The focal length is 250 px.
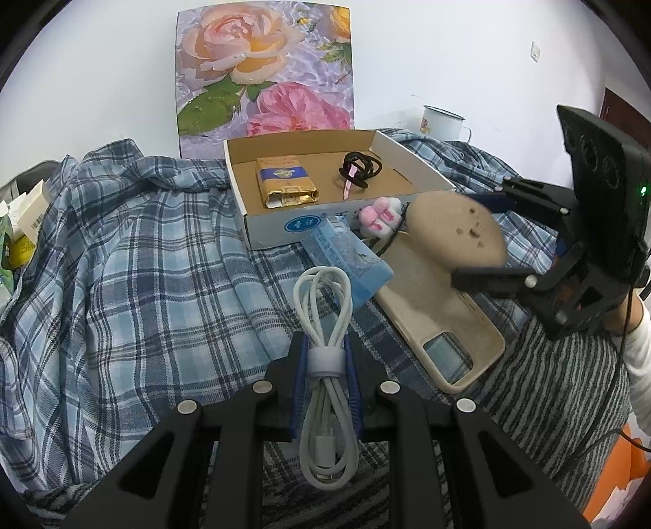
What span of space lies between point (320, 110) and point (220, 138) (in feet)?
0.549

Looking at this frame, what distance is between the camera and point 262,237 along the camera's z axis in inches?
7.78

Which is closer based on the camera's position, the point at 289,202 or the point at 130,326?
the point at 130,326

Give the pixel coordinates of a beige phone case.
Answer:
(435,305)

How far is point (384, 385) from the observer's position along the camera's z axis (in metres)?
0.077

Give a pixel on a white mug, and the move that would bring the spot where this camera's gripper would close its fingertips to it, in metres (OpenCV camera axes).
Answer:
(442, 122), offset (0.258, -0.372, 0.305)

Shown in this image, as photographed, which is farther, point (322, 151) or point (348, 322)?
point (322, 151)

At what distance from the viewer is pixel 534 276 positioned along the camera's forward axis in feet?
0.339

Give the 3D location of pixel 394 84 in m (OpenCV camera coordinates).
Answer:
(0.164, -0.452, 0.451)

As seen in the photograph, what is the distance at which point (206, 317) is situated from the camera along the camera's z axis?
16.2 centimetres

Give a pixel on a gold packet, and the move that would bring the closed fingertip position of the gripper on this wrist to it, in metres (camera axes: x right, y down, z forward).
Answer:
[285,183], offset (-0.042, -0.130, 0.117)

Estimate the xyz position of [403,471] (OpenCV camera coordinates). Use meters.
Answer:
(0.018, 0.046, 0.043)

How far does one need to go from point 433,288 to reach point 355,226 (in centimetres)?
9.0

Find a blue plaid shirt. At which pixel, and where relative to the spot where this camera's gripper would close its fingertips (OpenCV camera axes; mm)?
(122, 265), offset (-174, -43, 33)

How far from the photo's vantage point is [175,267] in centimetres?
18.9

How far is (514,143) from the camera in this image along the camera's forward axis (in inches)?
30.09

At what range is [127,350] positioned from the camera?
0.434 feet

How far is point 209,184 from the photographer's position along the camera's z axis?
26.4 cm

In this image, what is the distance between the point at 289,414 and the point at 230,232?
0.186 m

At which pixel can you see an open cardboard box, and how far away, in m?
(285, 232), 0.203 m

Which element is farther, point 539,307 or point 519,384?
point 519,384

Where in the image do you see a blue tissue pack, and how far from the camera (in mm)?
(350,256), 162 mm

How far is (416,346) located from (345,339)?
0.065m
